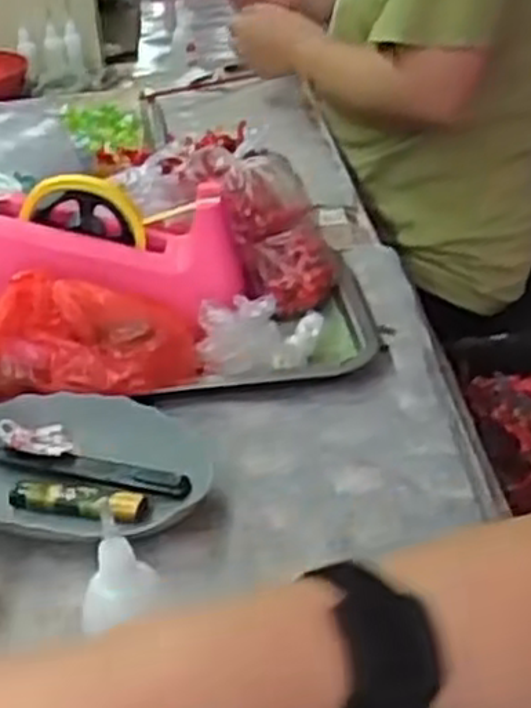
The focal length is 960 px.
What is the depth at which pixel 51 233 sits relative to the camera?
0.67 metres

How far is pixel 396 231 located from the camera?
45.77 inches

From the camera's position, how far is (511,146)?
1.16 meters

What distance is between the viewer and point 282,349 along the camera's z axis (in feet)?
2.15

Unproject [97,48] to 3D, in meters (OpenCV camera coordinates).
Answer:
(-0.245, -0.437, 1.421)

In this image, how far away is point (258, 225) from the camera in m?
0.72

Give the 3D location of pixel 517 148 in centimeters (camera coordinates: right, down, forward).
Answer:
(28.7, -23.3, 116.0)

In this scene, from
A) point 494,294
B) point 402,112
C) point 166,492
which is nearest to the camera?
point 166,492

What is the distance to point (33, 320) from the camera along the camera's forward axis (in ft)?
2.02

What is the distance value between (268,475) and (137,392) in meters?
0.10

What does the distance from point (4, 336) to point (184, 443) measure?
140 millimetres

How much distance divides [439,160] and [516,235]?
0.461 ft

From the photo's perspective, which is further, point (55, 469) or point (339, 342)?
point (339, 342)

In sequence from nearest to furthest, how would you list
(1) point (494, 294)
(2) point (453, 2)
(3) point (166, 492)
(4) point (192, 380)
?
1. (3) point (166, 492)
2. (4) point (192, 380)
3. (2) point (453, 2)
4. (1) point (494, 294)

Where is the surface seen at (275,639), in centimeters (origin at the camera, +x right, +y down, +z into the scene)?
(0.3, 9.4, 31.2)

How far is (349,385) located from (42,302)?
0.21 m

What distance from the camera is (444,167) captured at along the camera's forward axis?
45.13 inches

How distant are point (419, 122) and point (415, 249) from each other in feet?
0.46

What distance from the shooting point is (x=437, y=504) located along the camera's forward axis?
1.752 feet

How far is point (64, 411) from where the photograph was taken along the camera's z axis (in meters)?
0.59

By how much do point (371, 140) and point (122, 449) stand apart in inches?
26.99

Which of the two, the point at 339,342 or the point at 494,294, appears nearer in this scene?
the point at 339,342
